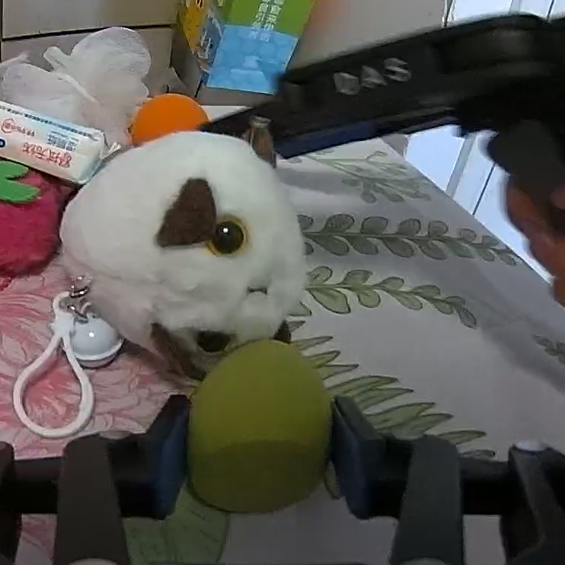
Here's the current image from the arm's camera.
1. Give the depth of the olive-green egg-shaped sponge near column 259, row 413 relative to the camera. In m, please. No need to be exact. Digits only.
0.13
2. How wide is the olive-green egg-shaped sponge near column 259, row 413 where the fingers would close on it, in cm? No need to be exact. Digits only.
3
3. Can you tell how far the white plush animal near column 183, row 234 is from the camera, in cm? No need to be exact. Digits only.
15
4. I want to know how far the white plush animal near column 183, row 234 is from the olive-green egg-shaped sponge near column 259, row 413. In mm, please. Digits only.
50
